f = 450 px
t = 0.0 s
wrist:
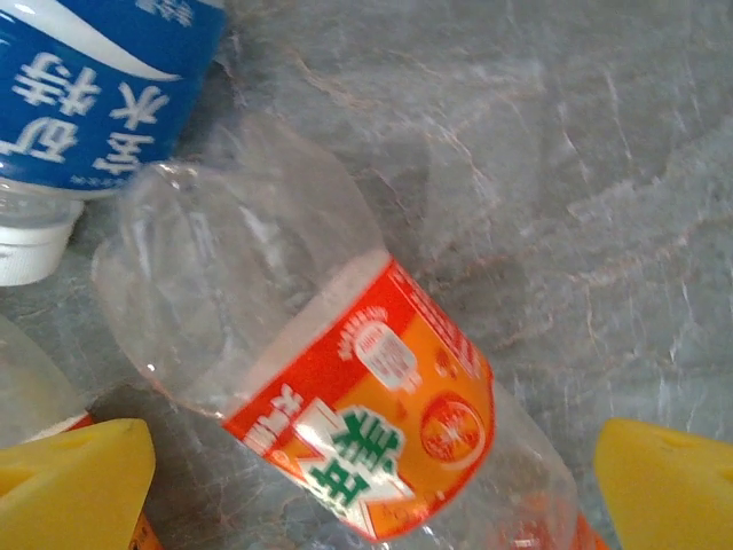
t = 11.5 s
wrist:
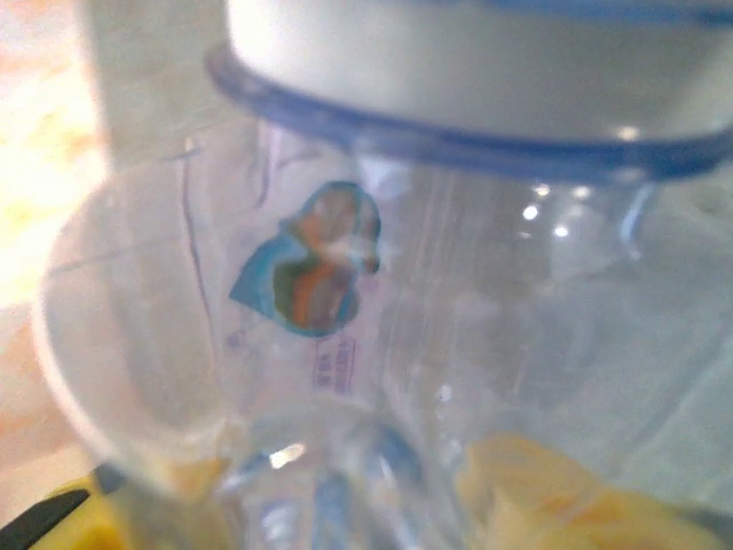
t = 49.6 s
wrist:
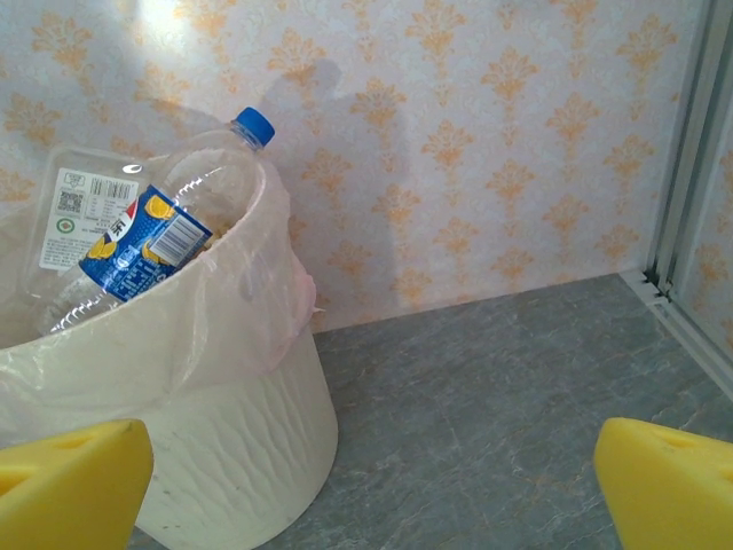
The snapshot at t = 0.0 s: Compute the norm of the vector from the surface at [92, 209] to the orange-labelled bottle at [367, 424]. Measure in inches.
about 4.3 in

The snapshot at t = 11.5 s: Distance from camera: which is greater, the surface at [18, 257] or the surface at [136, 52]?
the surface at [18, 257]

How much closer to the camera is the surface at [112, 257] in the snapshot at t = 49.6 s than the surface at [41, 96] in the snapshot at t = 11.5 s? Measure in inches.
5.3 in

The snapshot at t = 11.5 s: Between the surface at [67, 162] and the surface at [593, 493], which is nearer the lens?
the surface at [593, 493]

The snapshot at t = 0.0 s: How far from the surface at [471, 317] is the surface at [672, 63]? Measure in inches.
about 3.7 in

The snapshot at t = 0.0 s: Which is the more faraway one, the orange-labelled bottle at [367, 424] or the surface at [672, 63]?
the surface at [672, 63]

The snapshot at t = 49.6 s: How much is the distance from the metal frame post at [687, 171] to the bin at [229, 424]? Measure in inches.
about 22.1 in

